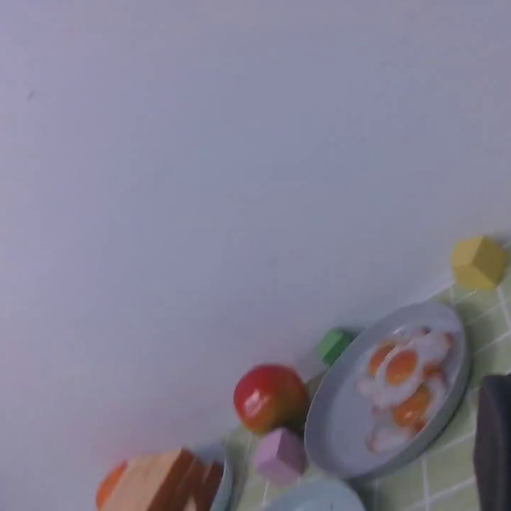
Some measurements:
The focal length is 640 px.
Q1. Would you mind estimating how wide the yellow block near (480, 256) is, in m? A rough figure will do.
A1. The yellow block near (480, 256): about 0.05 m.

